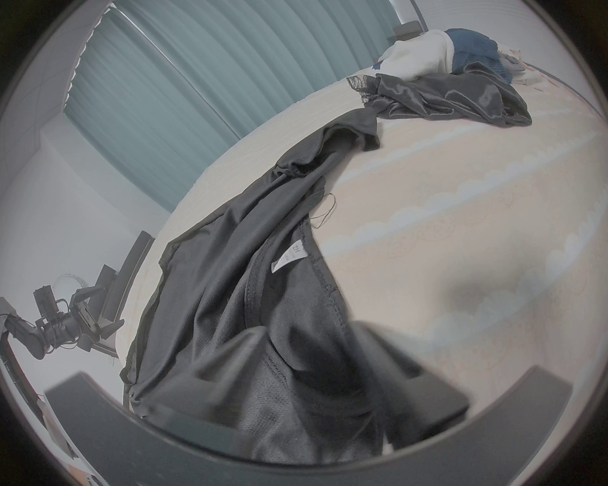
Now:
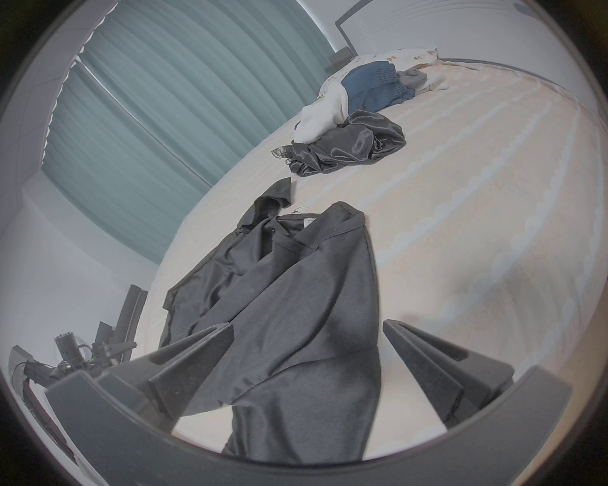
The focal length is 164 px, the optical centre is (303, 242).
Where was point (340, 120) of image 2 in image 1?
[445, 69]
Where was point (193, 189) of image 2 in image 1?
[221, 140]
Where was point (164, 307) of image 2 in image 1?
[160, 262]
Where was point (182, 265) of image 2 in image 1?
[192, 216]
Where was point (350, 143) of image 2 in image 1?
[474, 92]
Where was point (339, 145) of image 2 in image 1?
[459, 90]
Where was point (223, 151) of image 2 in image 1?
[261, 104]
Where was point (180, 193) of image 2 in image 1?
[206, 143]
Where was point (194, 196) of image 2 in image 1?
[221, 148]
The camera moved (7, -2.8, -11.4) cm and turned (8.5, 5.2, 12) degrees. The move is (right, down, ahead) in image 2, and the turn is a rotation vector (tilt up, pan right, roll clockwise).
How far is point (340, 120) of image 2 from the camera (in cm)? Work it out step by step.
Match in image 1: (445, 69)
Lens distortion: too large to triangulate
Depth by eye ≈ 29.1 cm
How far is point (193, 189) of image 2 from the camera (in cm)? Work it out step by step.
Match in image 1: (221, 140)
Lens distortion: too large to triangulate
Depth by eye ≈ 147.5 cm
